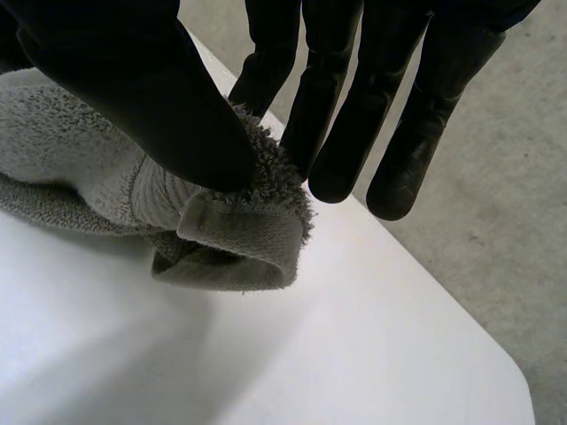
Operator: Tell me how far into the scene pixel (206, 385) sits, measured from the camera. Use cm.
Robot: 25.1 centimetres.
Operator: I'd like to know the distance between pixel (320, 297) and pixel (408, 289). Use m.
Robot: 0.229 metres.
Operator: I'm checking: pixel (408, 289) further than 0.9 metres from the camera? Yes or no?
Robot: No.
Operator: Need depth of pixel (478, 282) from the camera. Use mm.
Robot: 641 millimetres.
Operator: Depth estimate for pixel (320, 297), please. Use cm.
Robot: 40.7 centimetres.
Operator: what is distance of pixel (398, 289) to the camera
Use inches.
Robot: 21.3 inches.
